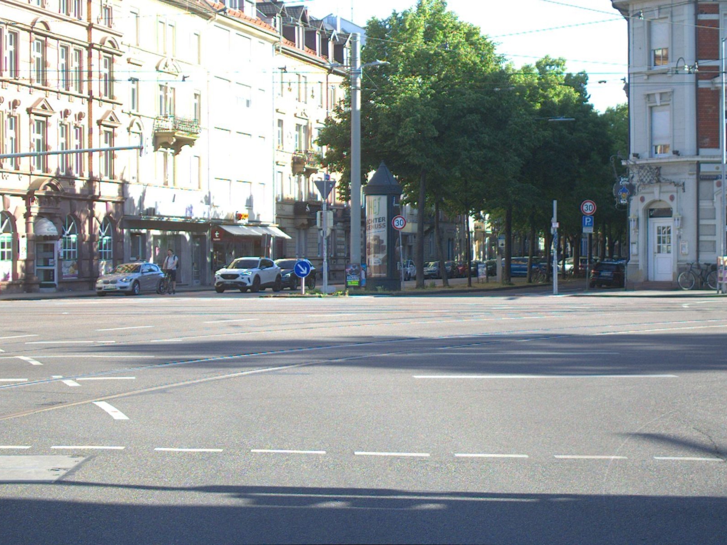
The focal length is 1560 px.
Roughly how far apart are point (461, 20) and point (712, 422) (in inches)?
2266

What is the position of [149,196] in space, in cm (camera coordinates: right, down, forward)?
(-1068, -377, 7771)

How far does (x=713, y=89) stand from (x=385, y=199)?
14.7m

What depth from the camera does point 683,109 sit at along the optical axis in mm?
58474

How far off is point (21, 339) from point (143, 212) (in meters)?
53.8

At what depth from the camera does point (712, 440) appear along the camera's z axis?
1199cm

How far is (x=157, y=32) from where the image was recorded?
259 feet

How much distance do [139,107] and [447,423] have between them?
215 ft

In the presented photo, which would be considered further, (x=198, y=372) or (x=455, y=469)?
(x=198, y=372)

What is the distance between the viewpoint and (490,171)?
74.4m

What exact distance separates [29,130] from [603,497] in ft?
198

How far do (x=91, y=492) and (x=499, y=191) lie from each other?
7153 cm

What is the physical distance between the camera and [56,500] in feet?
28.8

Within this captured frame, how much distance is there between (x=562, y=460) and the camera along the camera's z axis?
10889 millimetres

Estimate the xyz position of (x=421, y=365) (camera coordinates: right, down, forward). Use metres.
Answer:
(0.68, 1.10, 18.39)

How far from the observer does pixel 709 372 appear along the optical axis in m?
17.8

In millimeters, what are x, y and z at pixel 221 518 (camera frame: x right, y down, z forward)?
(-762, 1311, 8353)

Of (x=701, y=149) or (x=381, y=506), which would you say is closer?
(x=381, y=506)

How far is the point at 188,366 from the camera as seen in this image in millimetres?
18153

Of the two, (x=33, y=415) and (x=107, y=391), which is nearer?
(x=33, y=415)

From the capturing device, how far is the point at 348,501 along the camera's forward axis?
29.6 ft

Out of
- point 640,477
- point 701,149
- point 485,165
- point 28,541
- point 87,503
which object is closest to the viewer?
point 28,541

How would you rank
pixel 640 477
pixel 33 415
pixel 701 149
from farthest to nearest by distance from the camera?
pixel 701 149 > pixel 33 415 > pixel 640 477
